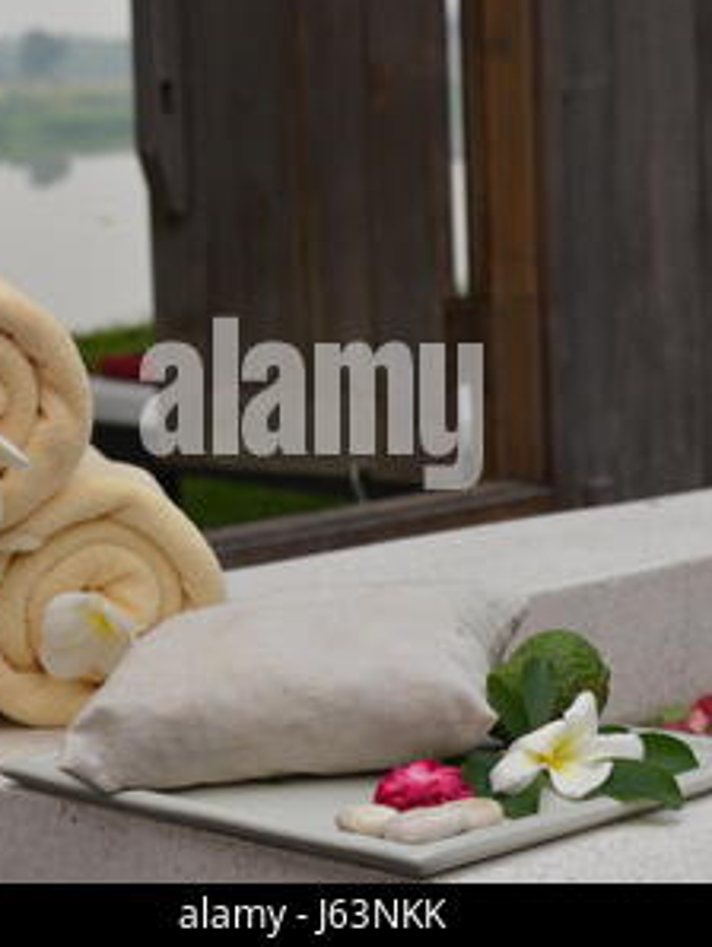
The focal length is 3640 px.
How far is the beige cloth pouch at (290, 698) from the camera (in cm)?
148.5
